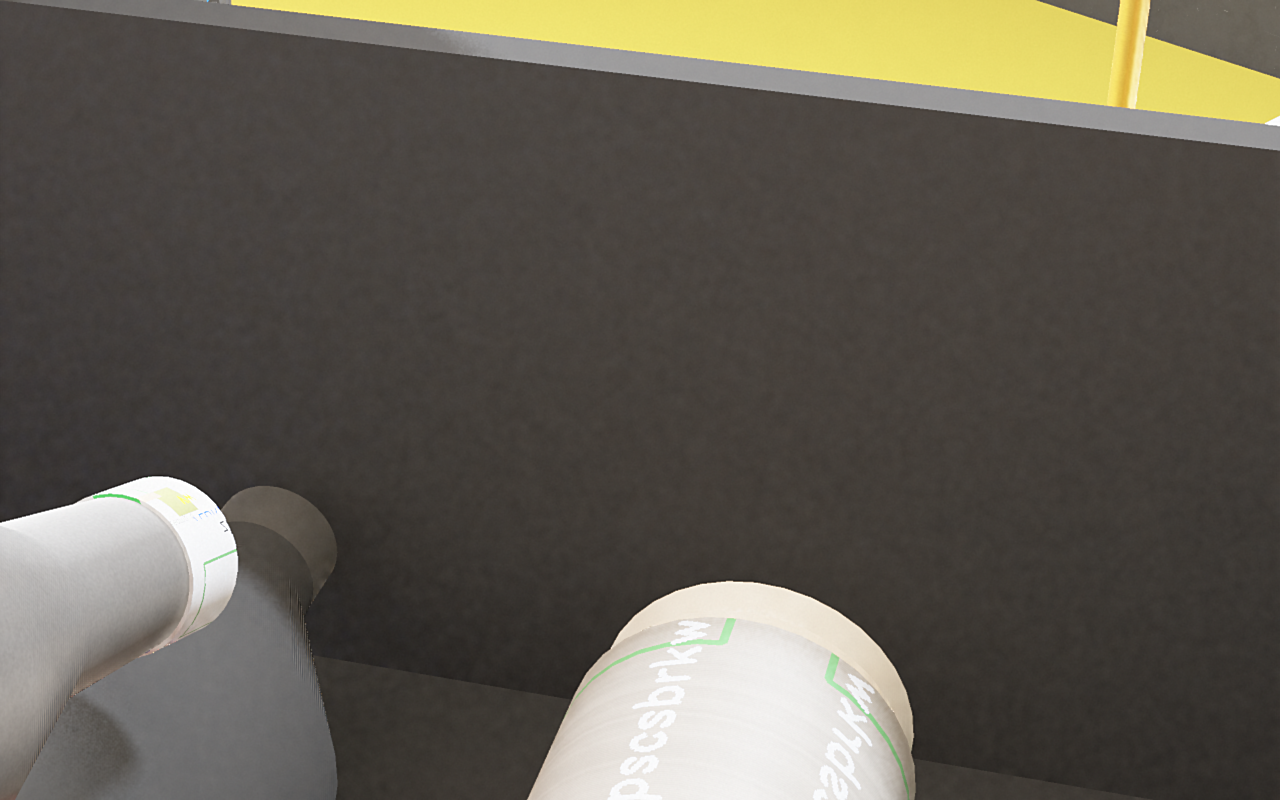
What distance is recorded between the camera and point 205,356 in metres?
0.56

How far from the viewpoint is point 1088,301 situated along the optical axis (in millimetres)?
496

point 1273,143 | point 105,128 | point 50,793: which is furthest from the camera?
point 105,128

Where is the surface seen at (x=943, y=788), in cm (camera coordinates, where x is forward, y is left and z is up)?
(55.6, -7.2, -9.2)

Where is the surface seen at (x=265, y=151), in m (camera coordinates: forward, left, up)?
(0.527, 0.084, 0.056)

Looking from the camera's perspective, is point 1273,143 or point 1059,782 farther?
point 1059,782

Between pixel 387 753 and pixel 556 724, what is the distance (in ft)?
0.14

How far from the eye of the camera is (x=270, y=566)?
525mm

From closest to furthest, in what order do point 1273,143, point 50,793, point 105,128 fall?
point 50,793 → point 1273,143 → point 105,128

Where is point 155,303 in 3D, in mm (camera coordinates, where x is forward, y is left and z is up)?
(555, 114, 23)

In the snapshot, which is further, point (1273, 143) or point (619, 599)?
point (619, 599)

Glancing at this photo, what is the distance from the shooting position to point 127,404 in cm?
57.1

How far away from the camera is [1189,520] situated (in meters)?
0.52

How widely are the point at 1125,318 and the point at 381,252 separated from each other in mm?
166

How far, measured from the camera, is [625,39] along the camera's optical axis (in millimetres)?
2907

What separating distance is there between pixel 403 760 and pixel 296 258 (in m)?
0.12

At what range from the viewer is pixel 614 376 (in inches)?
21.01

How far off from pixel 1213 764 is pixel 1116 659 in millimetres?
36

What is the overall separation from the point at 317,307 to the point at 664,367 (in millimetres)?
83

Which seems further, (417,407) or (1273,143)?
(417,407)

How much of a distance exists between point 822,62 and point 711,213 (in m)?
2.39

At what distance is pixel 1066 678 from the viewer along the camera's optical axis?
54.4 cm

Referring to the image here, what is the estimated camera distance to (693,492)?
54.4 centimetres
